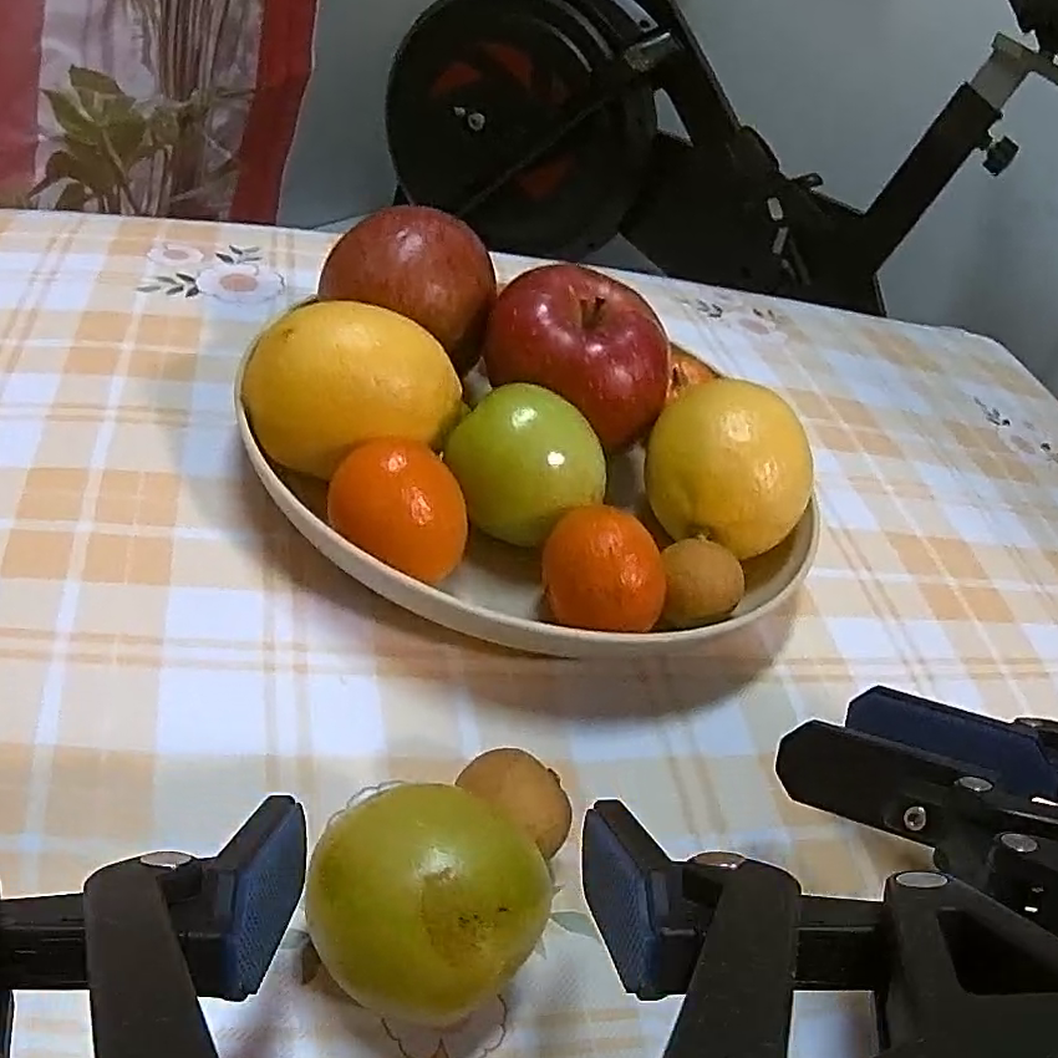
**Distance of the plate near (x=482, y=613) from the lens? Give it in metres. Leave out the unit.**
0.229

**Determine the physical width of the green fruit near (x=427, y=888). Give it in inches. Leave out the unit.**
1.6

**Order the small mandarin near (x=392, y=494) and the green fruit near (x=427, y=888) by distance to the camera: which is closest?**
green fruit

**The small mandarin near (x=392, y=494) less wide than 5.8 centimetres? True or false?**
True

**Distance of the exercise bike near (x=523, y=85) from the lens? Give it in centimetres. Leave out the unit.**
120.4

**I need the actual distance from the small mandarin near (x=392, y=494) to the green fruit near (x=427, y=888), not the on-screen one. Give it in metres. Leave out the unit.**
0.116

